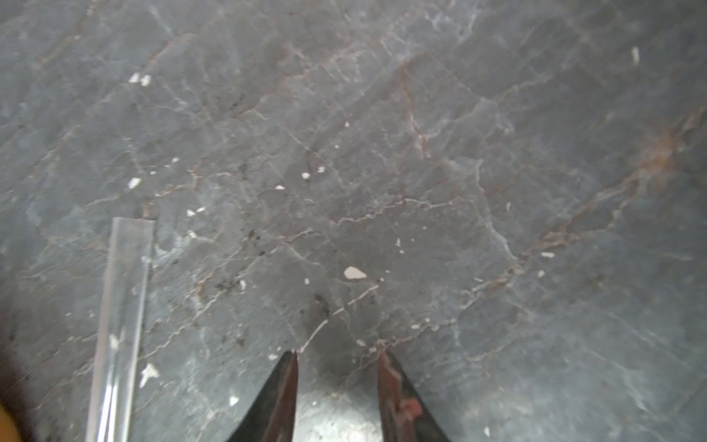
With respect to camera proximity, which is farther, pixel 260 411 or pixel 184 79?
pixel 184 79

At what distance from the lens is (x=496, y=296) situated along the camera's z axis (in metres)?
0.096

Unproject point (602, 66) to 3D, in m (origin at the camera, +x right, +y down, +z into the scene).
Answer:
(0.101, -0.055, 0.095)

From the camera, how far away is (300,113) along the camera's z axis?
11.5cm

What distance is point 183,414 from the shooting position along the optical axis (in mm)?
115

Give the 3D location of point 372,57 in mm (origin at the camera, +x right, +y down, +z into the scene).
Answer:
(14, -68, 110)

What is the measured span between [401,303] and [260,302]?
6.2cm

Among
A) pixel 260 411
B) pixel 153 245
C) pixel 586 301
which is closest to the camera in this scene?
pixel 260 411

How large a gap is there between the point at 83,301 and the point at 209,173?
9.3cm

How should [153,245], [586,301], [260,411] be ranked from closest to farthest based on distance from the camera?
1. [260,411]
2. [586,301]
3. [153,245]

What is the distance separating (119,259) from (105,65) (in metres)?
0.100

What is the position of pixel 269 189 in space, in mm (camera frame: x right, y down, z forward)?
(-33, -14, 115)

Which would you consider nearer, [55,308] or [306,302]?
[306,302]

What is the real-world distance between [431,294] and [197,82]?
0.146 metres

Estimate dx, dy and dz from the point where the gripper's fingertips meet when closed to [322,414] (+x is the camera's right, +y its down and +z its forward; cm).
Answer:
(-0.8, 2.6, 0.9)

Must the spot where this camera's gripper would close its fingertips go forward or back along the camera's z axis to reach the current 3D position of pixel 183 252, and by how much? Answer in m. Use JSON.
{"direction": "forward", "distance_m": 0.025}

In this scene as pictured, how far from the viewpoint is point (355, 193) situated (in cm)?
10.8

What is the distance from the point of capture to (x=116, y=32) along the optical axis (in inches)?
5.35

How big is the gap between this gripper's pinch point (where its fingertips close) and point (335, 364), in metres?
0.012

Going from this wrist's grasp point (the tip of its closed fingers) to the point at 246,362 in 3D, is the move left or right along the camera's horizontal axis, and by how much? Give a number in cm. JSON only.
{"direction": "left", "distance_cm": 4.3}

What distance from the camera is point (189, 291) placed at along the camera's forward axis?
0.119 metres

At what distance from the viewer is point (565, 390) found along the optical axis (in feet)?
0.297

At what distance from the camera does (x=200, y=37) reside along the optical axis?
126 millimetres

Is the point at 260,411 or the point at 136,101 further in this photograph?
the point at 136,101

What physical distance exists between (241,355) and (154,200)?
0.084 metres

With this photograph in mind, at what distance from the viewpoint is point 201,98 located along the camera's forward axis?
12.4 centimetres

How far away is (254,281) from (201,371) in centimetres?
4.7
